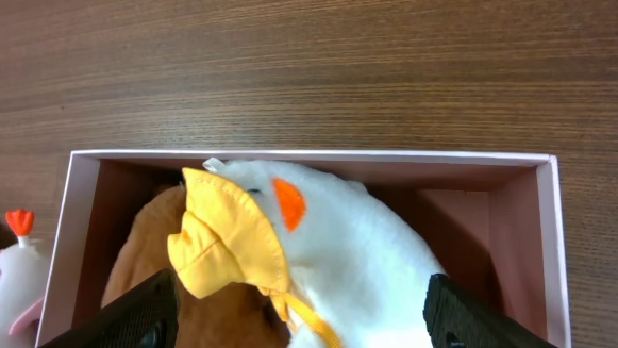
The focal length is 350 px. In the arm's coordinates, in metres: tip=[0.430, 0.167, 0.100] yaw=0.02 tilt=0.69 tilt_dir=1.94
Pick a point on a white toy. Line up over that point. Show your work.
White toy: pixel (10, 279)
Where the gripper would land: (337, 272)
Gap right in the image: about -0.216 m
Gap up in the image: about -0.016 m
Image right, in the arm's axes = (cos(yaw), sin(yaw)) = (cos(0.02), sin(0.02)) = (1.000, 0.020)
Image up, in the arm's axes = (-sin(yaw), cos(yaw)) = (-0.020, 1.000)
Move = gap right * image right + gap up * image up = -0.216 * (1.000, 0.020) + (-0.016) * (-0.020, 1.000) = (-0.216, -0.020) m
Target = tip + move = (0.430, 0.167) + (-0.216, -0.020) = (0.214, 0.147) m
Length of the move = sqrt((-0.216)^2 + (-0.020)^2) = 0.217 m
Lined up before moving (within 0.02 m)? 0.217 >= 0.02, so no
